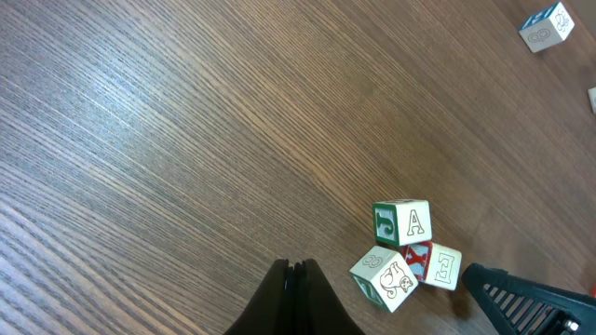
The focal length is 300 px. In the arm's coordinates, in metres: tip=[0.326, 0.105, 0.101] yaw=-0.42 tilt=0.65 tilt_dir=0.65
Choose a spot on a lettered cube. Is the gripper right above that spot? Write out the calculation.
Lettered cube: at (402, 215)
Spot straight below the gripper: (238, 234)
Gap right in the picture ≈ 0.111 m
Gap up in the picture ≈ 0.013 m
Picture right, in the arm's axes = (cos(yaw), sin(yaw)) = (cos(-0.42), sin(-0.42)) = (0.913, -0.408)
Picture up, in the arm's axes = (-sin(yaw), cos(yaw)) = (0.408, 0.913)
Move = gap right × picture right + gap up × picture up = 0.111 × (0.913, -0.408) + 0.013 × (0.408, 0.913) = (0.107, -0.033) m
Target = tip + move = (0.326, 0.105) + (0.107, -0.033) = (0.433, 0.072) m
Distance to move = √(0.107² + (-0.033)²) = 0.112 m
Lined up (within 0.02 m)? 0.112 ≥ 0.02, so no
